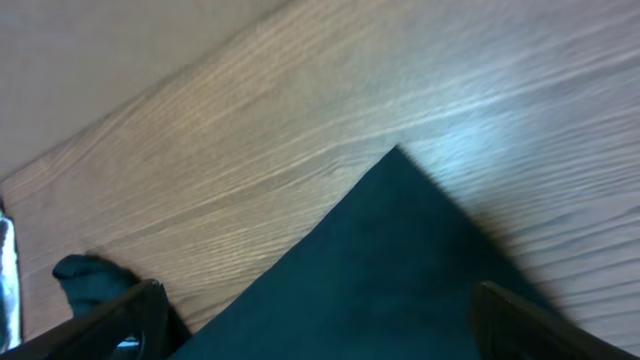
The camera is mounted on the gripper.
Input: How far are the tips of the gripper jaws from the black fabric at x=361, y=296? In cm, please. Round it. Return JSON.
Output: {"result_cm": 20}
